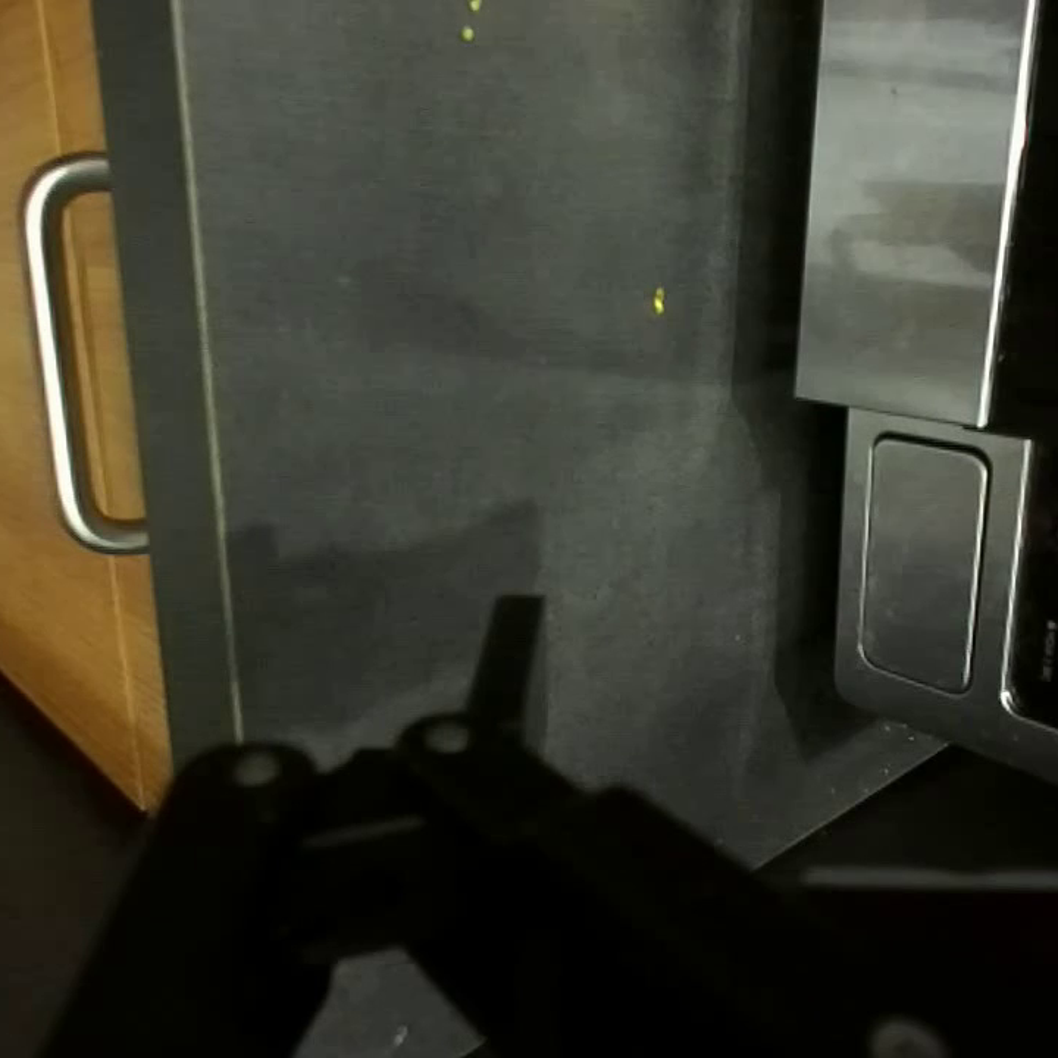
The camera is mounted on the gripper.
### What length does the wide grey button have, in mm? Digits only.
65

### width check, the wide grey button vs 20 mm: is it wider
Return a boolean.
true

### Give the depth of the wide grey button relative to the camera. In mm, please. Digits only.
281

